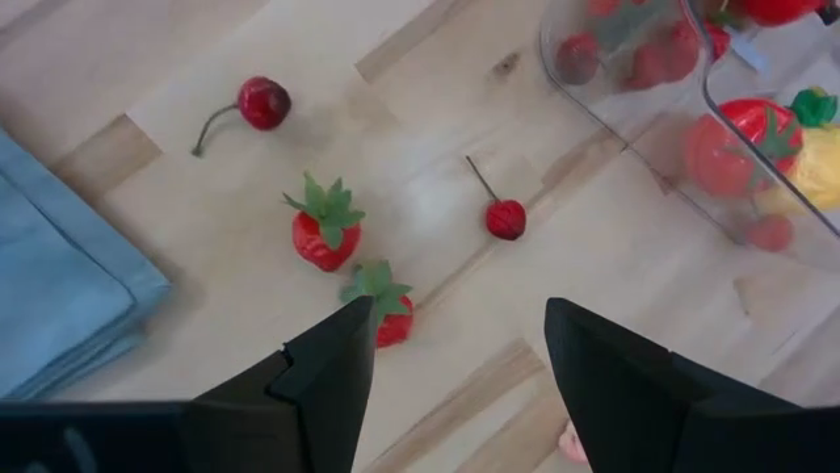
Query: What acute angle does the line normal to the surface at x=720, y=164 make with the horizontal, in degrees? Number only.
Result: 9
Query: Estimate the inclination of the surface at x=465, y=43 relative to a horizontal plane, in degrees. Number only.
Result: 0
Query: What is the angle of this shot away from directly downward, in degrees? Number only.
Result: 17
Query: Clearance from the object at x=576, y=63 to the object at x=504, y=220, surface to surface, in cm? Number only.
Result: 6.9
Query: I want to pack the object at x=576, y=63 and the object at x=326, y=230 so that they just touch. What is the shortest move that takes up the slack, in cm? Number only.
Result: 13.5
